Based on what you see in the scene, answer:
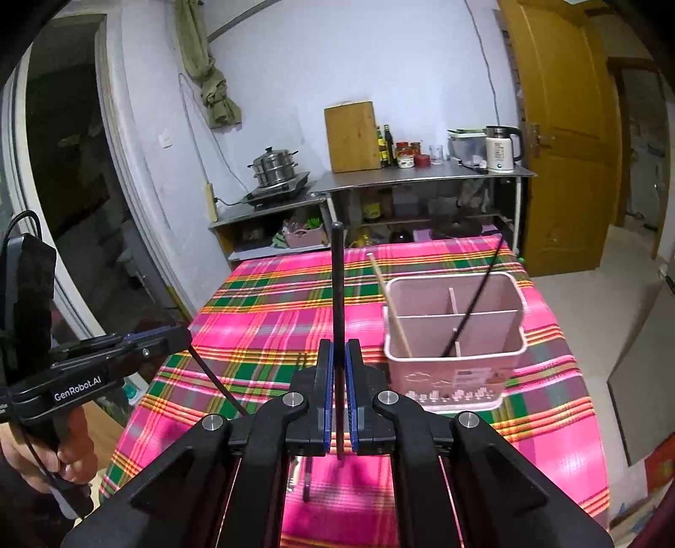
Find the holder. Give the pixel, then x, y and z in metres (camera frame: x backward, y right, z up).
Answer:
(422, 376), at (-0.246, 0.089, -0.096)

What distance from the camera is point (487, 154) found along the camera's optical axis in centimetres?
103.7

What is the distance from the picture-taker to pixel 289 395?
3.18 inches

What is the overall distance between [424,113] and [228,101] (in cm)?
129.4

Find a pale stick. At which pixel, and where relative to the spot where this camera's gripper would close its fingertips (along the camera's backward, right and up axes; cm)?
(390, 305), offset (-12.7, 5.3, 1.4)

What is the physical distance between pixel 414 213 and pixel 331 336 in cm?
131.9

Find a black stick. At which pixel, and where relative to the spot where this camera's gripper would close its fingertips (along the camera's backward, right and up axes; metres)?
(472, 304), offset (-0.111, 0.138, 0.015)

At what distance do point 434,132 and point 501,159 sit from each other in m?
0.534

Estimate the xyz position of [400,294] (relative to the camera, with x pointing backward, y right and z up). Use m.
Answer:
(-0.304, 0.077, -0.013)

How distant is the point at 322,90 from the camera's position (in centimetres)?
130.1

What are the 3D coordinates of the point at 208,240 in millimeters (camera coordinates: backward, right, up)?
(-1421, -768, 256)

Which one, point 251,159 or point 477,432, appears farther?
point 251,159

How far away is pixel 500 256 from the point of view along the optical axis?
1.681 feet

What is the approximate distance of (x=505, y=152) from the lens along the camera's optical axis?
0.933 meters

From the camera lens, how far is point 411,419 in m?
0.069

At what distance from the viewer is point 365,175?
4.454 ft

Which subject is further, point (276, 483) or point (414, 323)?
point (414, 323)

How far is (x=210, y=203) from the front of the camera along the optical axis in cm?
137.3

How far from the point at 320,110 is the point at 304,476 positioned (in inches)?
68.78

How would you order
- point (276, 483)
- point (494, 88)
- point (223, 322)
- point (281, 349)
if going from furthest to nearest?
point (494, 88) → point (223, 322) → point (281, 349) → point (276, 483)
